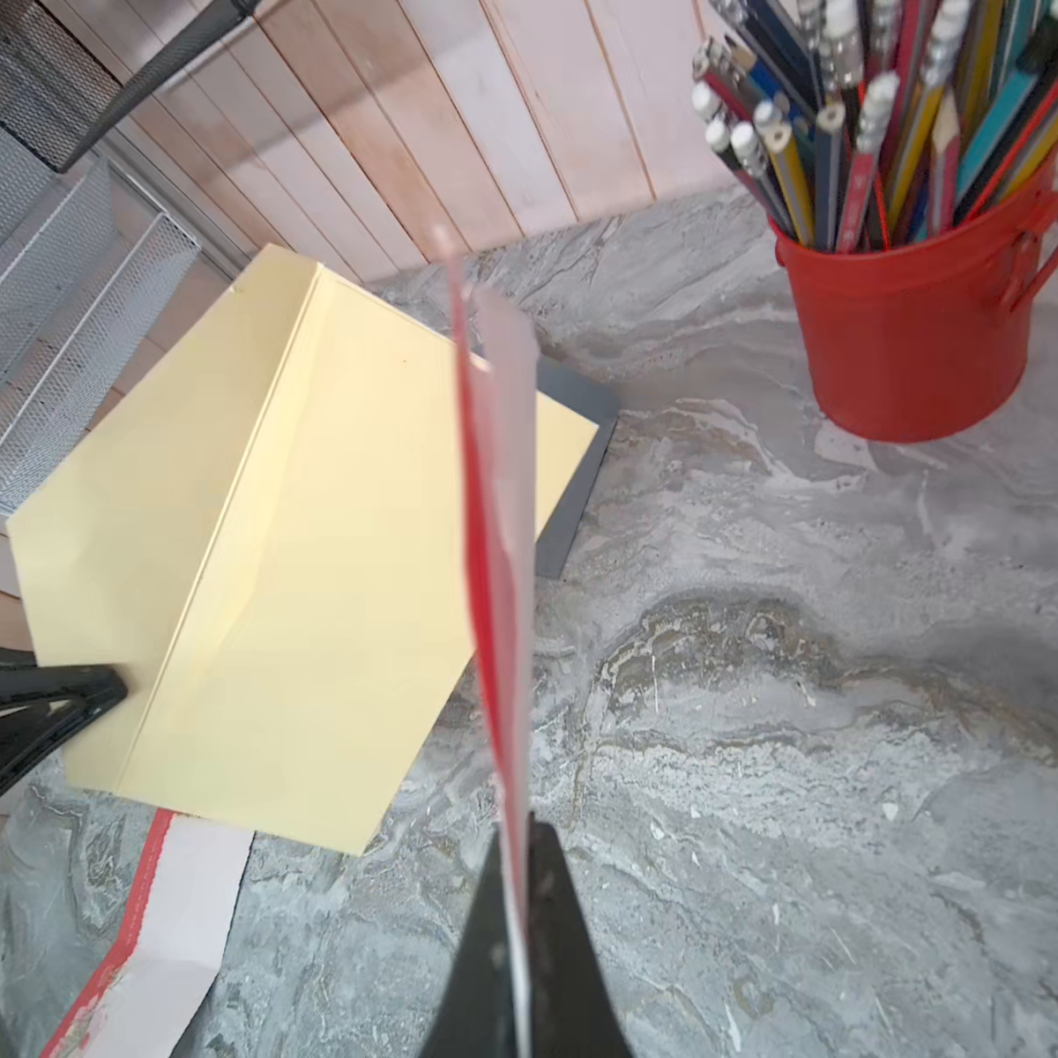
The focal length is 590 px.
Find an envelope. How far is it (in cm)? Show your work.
Pixel: (236, 545)
Endpoints: (127, 796), (392, 308)
Span in pixels = √((392 − 127)² + (796 − 308)²) = 555 px
Actual span ≈ 20.3 cm
Distance = focal length × actual span / span in pixels = 590 × 20.3 / 555 = 21.6 cm
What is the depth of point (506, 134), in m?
0.509
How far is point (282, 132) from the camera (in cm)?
59.7
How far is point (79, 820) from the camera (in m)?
0.529
